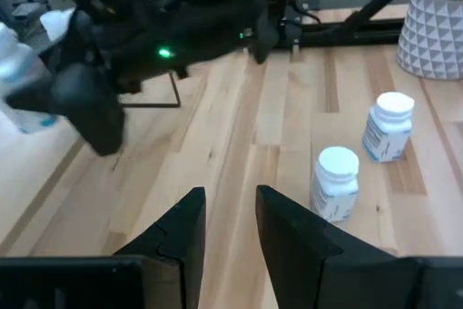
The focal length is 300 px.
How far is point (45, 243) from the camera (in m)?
0.400
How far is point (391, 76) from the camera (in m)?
0.517
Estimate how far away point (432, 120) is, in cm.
43.0
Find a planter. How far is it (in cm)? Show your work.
Pixel: (445, 37)
Edge pixels: (439, 78), (453, 0)
Size in the image = sqrt((453 - 439)^2 + (78 - 0)^2) = 79 px
Real size: about 12.0 cm
Distance from the camera = focal length * real size / size in the image = 300 * 12.0 / 79 = 45.6 cm
